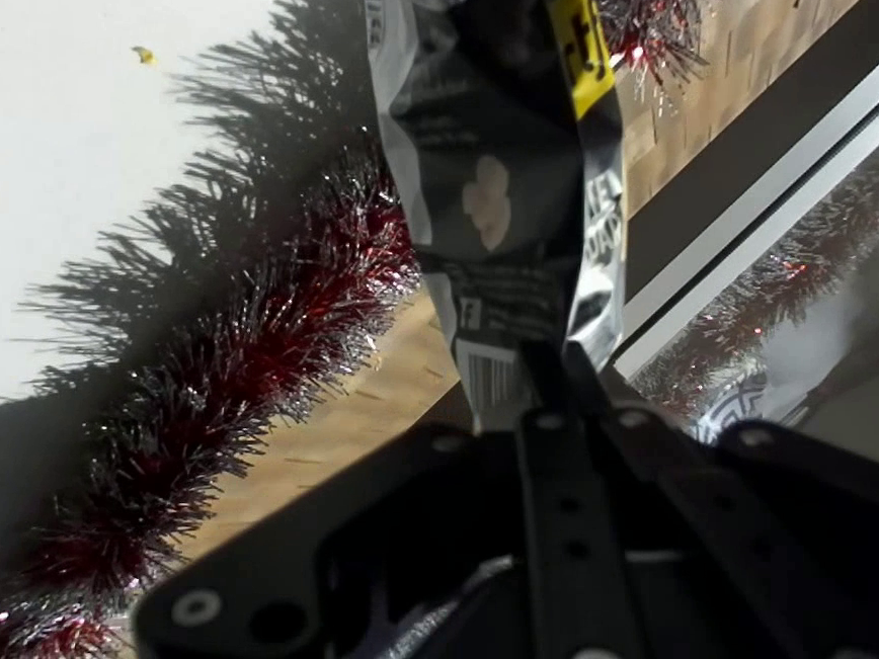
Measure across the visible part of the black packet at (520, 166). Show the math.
Real size ~ 4.7 cm
Edges: (397, 184), (620, 152)
Size in pixels = sqrt((620 - 397)**2 + (184 - 152)**2) = 225 px
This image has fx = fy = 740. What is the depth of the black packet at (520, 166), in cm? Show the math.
Depth = focal length * real size / size in pixels = 740 * 4.7 / 225 = 15.5 cm
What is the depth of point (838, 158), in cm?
57.9
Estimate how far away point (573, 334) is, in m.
0.153
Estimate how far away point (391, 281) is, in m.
0.369
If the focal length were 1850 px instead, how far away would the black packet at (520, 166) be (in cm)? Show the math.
Depth = focal length * real size / size in pixels = 1850 * 4.7 / 225 = 38.6 cm
